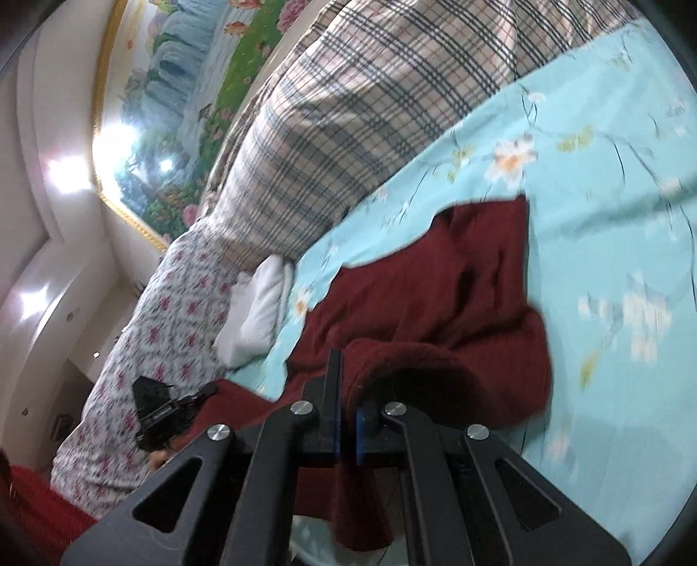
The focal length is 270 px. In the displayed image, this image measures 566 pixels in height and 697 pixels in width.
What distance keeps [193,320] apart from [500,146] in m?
0.94

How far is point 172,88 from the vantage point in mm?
668

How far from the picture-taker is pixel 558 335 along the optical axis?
0.16m

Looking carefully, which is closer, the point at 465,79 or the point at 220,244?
the point at 465,79

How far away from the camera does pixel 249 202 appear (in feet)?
2.36

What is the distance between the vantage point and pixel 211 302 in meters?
0.88

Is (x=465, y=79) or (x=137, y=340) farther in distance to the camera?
(x=137, y=340)

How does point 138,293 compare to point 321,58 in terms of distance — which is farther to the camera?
point 138,293

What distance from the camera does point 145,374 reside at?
579 mm

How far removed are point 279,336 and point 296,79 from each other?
2.163ft

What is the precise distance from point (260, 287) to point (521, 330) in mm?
752

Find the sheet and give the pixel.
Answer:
[609, 217]

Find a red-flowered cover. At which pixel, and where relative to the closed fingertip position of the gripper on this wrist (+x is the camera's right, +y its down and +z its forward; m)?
[152,348], offset (-0.568, 0.145, 0.497)

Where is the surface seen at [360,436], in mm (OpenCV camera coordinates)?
(5, 43, 68)

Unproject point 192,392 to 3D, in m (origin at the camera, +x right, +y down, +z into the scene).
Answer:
(-0.466, 0.324, 0.677)

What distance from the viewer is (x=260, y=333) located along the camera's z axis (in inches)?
28.15

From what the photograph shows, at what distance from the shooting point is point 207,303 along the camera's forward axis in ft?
2.81

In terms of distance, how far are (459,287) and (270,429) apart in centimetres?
24.7

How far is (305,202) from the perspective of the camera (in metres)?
0.67
